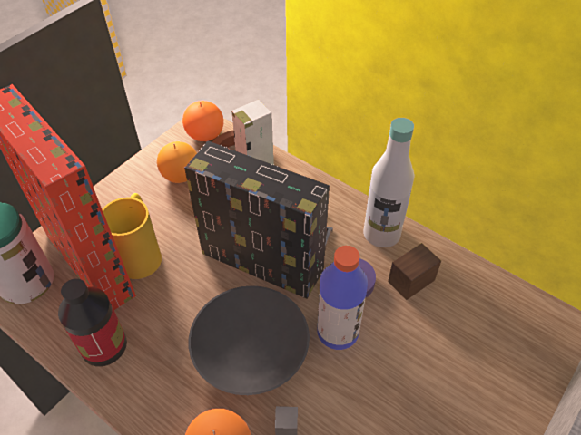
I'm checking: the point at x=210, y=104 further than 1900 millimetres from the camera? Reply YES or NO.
NO.
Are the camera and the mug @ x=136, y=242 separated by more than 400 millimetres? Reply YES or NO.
YES.
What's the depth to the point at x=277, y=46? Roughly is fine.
About 2826 millimetres.
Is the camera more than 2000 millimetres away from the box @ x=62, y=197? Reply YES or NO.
NO.
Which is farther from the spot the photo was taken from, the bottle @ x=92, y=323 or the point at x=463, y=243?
The point at x=463, y=243.
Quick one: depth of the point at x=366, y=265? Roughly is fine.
About 891 millimetres.
